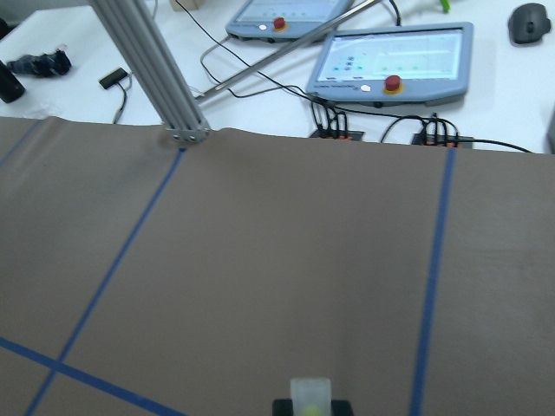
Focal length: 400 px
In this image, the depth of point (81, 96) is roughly 977 millimetres.
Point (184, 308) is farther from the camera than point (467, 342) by 86 millimetres.
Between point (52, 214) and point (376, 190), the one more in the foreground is point (376, 190).
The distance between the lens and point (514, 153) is 482 millimetres.
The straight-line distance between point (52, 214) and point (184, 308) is 292 millimetres.
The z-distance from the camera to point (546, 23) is 731 millimetres.
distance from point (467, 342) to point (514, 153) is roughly 246 millimetres
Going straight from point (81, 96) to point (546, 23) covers 1009 millimetres.
